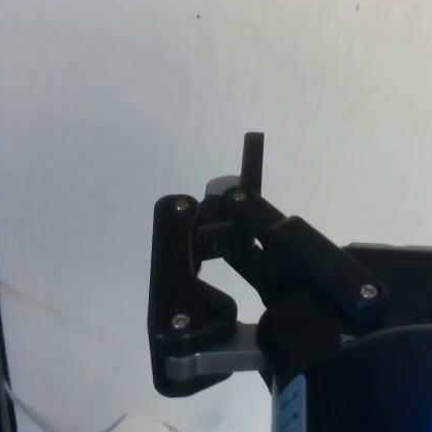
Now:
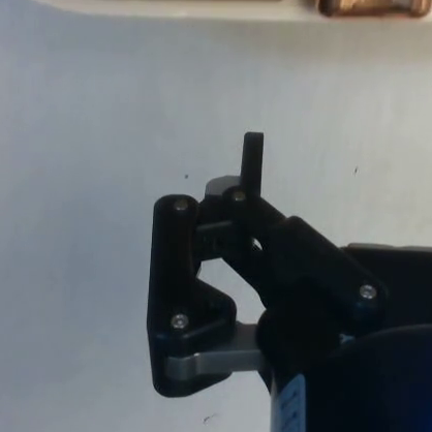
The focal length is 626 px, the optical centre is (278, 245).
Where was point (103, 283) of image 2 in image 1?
[129, 127]
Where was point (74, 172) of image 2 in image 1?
[96, 18]
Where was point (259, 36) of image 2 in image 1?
out of view
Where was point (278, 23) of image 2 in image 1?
out of view
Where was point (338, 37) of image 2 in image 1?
out of view
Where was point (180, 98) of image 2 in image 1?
out of view
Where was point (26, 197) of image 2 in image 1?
[54, 45]
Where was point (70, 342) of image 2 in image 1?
[103, 183]
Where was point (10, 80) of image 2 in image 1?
out of view
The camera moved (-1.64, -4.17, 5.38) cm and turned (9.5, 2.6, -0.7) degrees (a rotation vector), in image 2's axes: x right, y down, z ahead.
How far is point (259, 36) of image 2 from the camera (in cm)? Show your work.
Same point in image 1: out of view, so can't triangulate
Depth by eye ≈ 40.0 cm
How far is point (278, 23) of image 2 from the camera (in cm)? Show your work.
Same point in image 1: out of view, so can't triangulate
Depth by eye ≈ 39.7 cm
